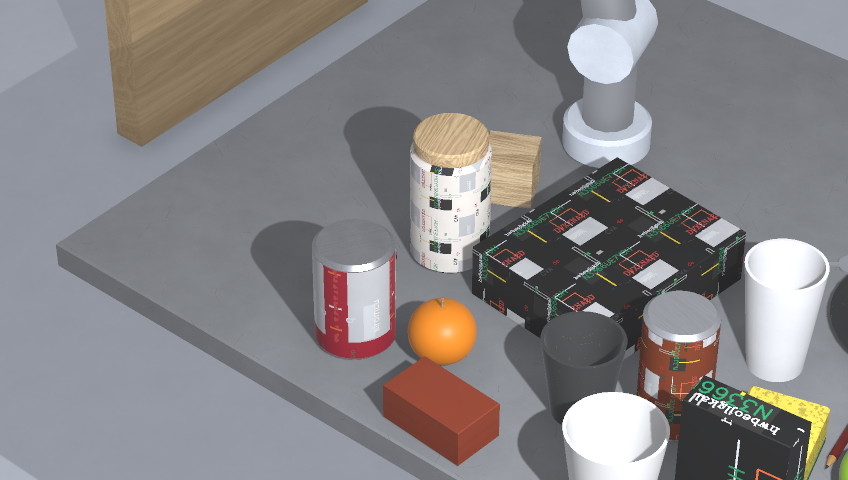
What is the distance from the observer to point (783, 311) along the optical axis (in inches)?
80.57

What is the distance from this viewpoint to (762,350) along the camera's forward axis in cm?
208.8

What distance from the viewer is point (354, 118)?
2.42 metres

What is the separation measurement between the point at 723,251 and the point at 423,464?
0.36 m

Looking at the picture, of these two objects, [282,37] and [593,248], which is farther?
[282,37]

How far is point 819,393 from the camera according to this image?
2098 mm

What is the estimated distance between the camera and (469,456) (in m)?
2.03

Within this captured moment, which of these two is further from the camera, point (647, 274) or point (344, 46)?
point (344, 46)

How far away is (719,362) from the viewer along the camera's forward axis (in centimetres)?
213.0

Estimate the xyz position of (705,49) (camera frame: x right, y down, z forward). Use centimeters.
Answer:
(30.0, -20.3, 251.8)

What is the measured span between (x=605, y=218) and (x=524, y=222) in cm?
7.6

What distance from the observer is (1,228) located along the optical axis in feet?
11.79

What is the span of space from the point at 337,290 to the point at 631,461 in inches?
11.93

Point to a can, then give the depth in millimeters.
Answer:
(354, 288), 2074 millimeters

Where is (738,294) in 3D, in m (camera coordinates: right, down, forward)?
(0.293, 0.051, 2.204)

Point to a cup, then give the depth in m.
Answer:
(580, 358), 2.081 m

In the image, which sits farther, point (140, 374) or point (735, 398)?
point (140, 374)

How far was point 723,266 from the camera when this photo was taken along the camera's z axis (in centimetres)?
218.4

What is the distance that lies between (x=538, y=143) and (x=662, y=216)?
165 mm
